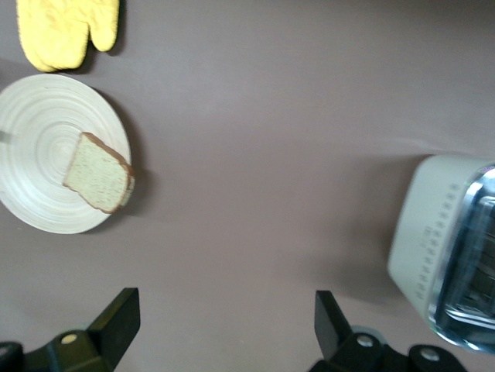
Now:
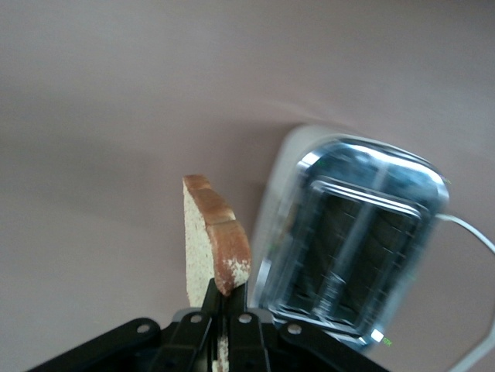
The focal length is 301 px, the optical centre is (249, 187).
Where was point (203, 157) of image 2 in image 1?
[340, 189]
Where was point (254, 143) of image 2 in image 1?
[385, 174]
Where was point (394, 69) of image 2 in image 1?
out of view
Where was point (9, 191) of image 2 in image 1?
[178, 228]
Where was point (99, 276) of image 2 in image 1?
[247, 298]
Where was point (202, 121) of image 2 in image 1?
[340, 159]
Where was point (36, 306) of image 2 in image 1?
[191, 328]
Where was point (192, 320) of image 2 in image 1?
on the gripper
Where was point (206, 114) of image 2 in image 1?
[343, 153]
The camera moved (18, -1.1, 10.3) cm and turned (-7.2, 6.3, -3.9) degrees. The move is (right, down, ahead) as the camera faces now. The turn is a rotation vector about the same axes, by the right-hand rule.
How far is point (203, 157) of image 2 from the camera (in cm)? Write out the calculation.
Same point in image 1: (340, 189)
Lens distortion: small
Corrected for the turn = (340, 189) rotated by (7.2, -6.3, 3.9) degrees = (306, 156)
Disparity in x = 306 - 203 = 103 px
Pixels from centre = 306 - 249 = 57 px
Depth = (focal length * move right - pixels from centre * move ahead) / disparity = (301 * 18 - 57 * 10.3) / 103 = (5418 - 587.1) / 103 = 4830.9 / 103 = 46.9 cm
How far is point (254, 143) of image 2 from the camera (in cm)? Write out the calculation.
Same point in image 1: (385, 174)
Lens distortion: small
Corrected for the turn = (385, 174) rotated by (7.2, -6.3, 3.9) degrees = (350, 145)
Disparity in x = 350 - 254 = 96 px
Pixels from centre = 350 - 249 = 101 px
Depth = (focal length * move right - pixels from centre * move ahead) / disparity = (301 * 18 - 101 * 10.3) / 96 = (5418 - 1040.3) / 96 = 4377.7 / 96 = 45.6 cm
